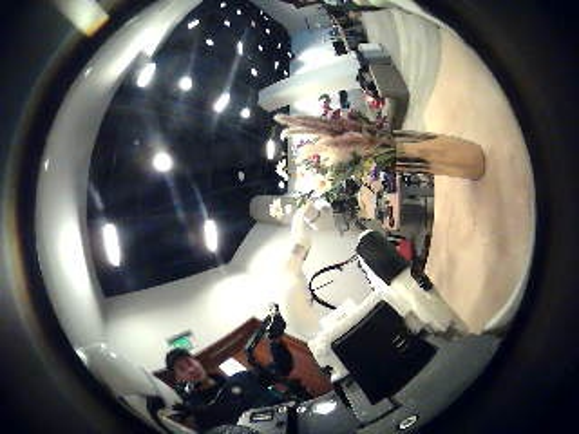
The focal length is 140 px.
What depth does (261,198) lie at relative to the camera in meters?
3.608

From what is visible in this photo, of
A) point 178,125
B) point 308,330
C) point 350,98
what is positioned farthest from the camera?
point 350,98

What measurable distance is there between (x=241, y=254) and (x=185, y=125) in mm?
3174

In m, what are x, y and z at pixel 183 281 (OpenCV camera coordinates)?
(-2.023, 1.342, 2.153)

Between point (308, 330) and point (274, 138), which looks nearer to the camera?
point (308, 330)

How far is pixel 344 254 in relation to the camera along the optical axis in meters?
2.226

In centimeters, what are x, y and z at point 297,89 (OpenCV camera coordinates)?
(32.7, -332.5, 284.7)

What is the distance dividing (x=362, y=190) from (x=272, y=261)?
8.447 ft

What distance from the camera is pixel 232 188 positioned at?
11.161 ft

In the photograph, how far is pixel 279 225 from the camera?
352.9 cm

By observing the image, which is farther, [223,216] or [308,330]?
[223,216]

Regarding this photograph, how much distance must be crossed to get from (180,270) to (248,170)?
3068 millimetres

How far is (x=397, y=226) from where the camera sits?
1014 mm

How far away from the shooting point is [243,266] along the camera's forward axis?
9.438 ft

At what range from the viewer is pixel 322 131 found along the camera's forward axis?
9.95 inches

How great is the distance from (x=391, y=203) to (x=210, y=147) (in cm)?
349.8

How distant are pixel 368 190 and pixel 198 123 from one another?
3423mm

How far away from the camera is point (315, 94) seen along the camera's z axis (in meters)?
2.984

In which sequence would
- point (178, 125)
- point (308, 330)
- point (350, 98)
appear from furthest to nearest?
point (350, 98) → point (178, 125) → point (308, 330)

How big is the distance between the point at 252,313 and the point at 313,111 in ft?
18.485

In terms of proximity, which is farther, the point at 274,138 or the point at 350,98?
the point at 274,138

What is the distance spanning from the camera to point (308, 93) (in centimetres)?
295.1

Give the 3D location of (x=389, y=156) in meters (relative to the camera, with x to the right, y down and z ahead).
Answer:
(0.238, -0.131, 0.250)
